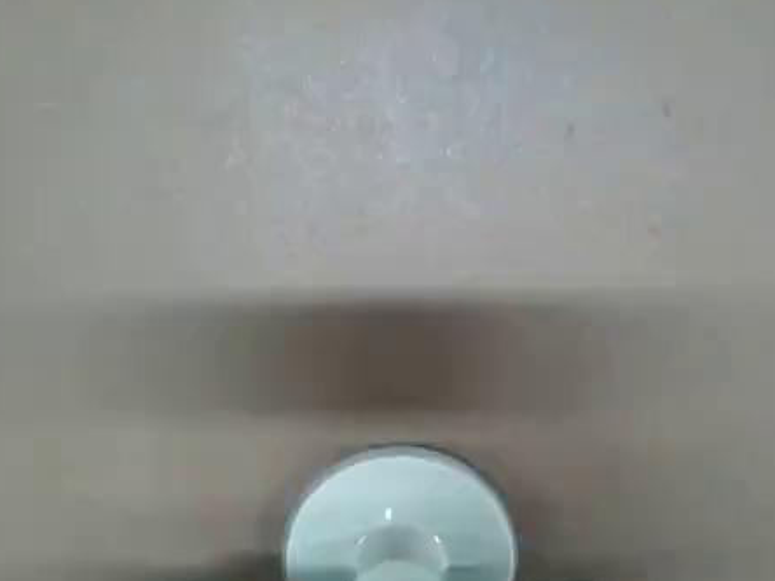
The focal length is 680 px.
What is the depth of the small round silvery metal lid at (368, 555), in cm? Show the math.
Actual size ≈ 5.8 cm
Endpoints: (285, 555), (515, 555)
Size in pixels = 515 - 285 = 230 px
Depth = focal length × actual size / size in pixels = 680 × 5.8 / 230 = 17.1 cm
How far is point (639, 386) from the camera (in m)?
0.173
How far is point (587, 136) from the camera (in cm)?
16.0
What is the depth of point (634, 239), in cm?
16.5
